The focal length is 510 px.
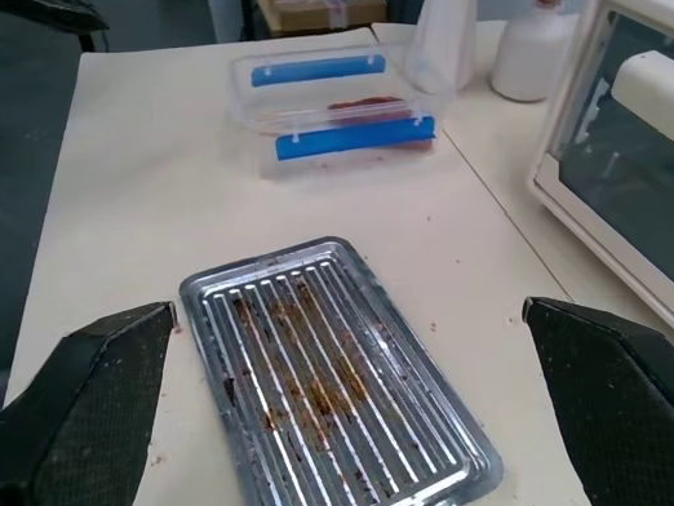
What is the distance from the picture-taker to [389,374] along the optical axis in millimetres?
328

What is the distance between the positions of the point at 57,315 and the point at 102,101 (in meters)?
0.322

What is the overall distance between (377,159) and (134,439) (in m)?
0.460

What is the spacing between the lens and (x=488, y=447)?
290 millimetres

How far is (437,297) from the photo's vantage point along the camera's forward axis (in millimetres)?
383

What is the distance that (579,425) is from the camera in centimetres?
8.3

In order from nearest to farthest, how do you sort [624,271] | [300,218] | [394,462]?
[394,462] → [624,271] → [300,218]

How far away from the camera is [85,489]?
0.206 feet

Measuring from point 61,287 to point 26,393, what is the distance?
351 mm

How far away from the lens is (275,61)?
0.546 m

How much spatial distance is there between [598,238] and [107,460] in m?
0.387

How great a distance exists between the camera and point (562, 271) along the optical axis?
1.331ft

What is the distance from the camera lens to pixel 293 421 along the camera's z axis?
30.1 centimetres

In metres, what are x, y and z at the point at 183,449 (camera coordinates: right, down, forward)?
(-0.088, 0.113, 0.287)

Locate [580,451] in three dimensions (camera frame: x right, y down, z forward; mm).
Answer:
(40, 32, 82)

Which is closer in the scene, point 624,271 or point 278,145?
point 624,271

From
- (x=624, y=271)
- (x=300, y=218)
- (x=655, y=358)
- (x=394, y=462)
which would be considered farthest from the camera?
(x=300, y=218)

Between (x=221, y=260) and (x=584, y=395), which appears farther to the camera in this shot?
(x=221, y=260)

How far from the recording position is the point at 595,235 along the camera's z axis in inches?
15.04

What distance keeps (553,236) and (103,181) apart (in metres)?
0.405

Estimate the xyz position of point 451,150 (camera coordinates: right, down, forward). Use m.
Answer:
(0.118, -0.106, 0.533)

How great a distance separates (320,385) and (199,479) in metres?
0.090

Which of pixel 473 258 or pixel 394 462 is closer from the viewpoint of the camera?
pixel 394 462
